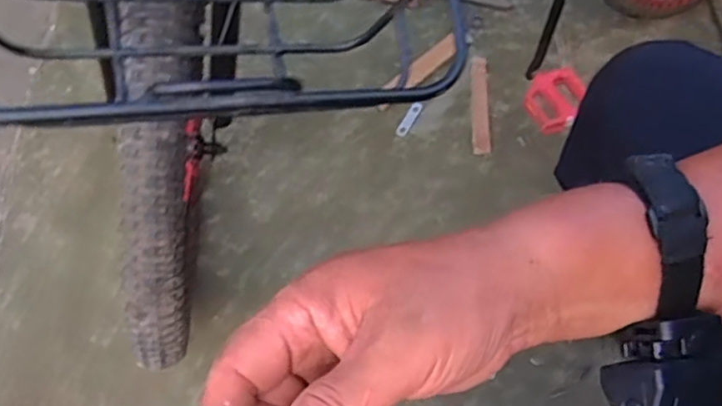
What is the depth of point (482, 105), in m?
1.05
